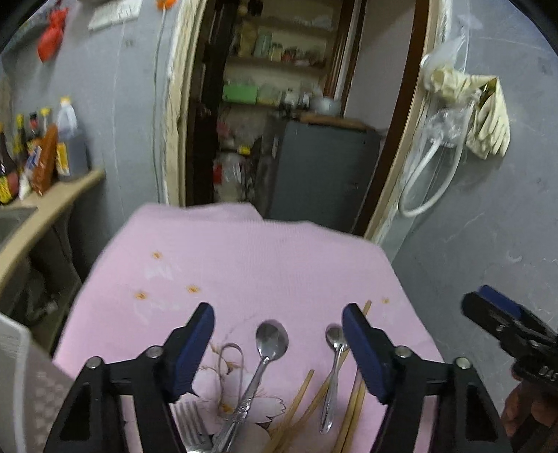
In terms of distance from the camera, by what margin does pixel (x=382, y=175) exceed pixel (x=189, y=334)? No need to be exact.
66 centimeters
How far do you reckon pixel (x=382, y=175) is from pixel (x=165, y=77)? No need to be exact.
75 centimeters
For this image, determine the depth of pixel (x=471, y=264). No need to be exact.
46 centimeters
How far does pixel (x=182, y=316) lie from the point of view of this shot? No need to be exact.
22 centimeters
nearer the camera? pixel (x=427, y=237) or pixel (x=165, y=77)
Pixel (x=165, y=77)
